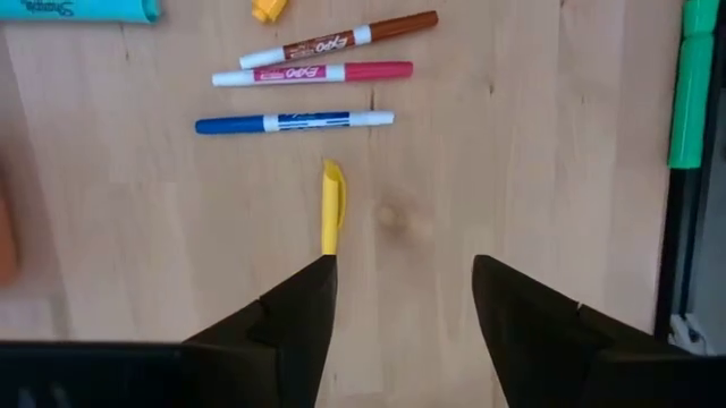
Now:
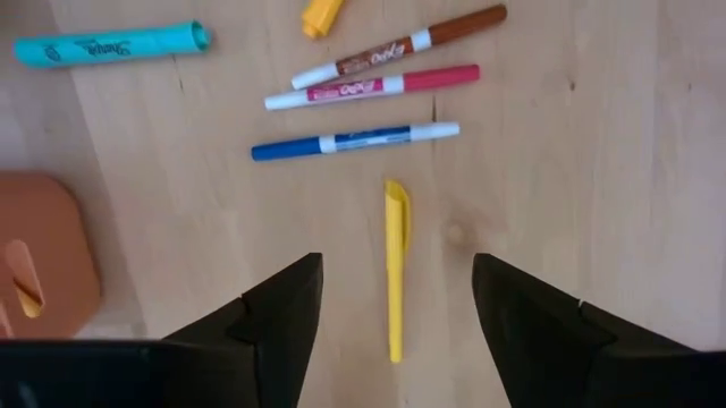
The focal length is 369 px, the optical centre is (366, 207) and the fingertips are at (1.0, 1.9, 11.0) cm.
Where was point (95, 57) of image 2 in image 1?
[34, 14]
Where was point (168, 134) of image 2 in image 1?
[109, 101]
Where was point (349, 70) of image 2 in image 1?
[295, 56]
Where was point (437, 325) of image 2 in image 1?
[367, 303]
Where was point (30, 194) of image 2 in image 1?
out of view
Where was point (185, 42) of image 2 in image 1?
[134, 11]
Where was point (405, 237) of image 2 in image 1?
[340, 216]
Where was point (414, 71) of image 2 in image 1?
[355, 63]
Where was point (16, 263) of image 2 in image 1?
out of view
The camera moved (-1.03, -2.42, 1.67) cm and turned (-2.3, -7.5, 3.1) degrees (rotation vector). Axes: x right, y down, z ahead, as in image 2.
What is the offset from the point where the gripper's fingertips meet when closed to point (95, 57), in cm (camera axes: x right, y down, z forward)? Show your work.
Match in image 1: (34, 14)
Lens distortion: small
Corrected for the turn = (34, 14) rotated by (2.3, 7.5, -3.1) degrees = (98, 31)
Disparity in y = 31 - 57 = -26 px
Pixels from centre = 31 - 207 = -176 px
Depth = (focal length · move down - pixels from centre · move ahead) / disparity = (369 · (-2.42) - (-176) · 1.67) / (-26) = (-892.98 - (-293.92)) / (-26) = -599.06 / (-26) = 23.0 cm
Right of the camera ≈ -17.1 cm
Down from the camera ≈ -9.5 cm
Offset = (right, down, depth) - fingertips = (-17.1, -9.5, 23.0) - (1.0, 1.9, 11.0) = (-18.1, -11.4, 12.0) cm
Between the fingers? no
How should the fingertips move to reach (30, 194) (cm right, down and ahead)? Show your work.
Match in image 1: out of view, so can't triangulate
Depth by eye ≈ 22.9 cm
Right of the camera ≈ -21.2 cm
Down from the camera ≈ -0.8 cm
Offset = (right, down, depth) - fingertips = (-21.2, -0.8, 22.9) - (1.0, 1.9, 11.0) = (-22.2, -2.7, 11.9) cm
Between the fingers? no
